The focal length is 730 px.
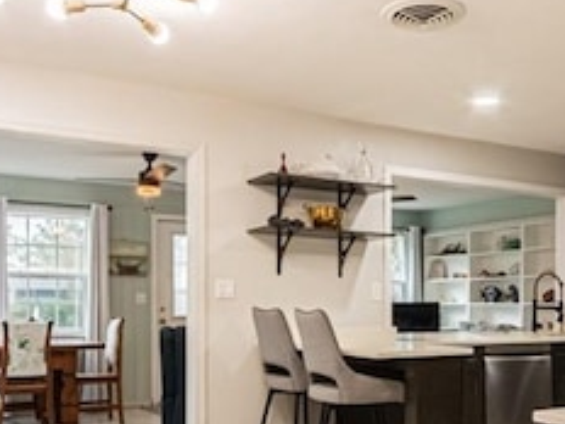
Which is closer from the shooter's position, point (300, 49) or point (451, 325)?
point (300, 49)

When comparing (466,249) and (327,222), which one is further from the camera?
(466,249)

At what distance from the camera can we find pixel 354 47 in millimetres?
3527

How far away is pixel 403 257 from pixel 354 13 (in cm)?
633

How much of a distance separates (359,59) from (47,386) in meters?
4.04

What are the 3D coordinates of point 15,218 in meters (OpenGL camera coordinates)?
(-2.47, -0.11, -7.24)

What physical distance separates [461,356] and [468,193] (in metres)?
4.16

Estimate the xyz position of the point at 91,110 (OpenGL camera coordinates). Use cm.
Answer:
(-98, 50, -410)

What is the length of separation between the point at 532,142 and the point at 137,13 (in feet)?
10.7

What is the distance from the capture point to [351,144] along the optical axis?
482cm

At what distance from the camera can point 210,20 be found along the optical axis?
3.29 meters

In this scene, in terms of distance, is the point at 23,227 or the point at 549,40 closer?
the point at 549,40

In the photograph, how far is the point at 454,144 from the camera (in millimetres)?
5250

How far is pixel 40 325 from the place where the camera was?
6.25 meters

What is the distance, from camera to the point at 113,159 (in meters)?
6.44

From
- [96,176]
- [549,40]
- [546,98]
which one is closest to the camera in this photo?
[549,40]

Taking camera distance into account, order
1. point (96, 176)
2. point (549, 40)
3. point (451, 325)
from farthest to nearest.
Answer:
point (451, 325) > point (96, 176) > point (549, 40)

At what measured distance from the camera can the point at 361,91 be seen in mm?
4199

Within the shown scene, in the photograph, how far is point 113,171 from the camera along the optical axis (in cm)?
699

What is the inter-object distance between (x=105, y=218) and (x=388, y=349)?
446 cm

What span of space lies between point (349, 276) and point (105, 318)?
11.3 feet

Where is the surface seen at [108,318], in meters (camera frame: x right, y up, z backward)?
(-1.70, -1.08, -7.36)

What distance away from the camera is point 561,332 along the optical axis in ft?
17.6
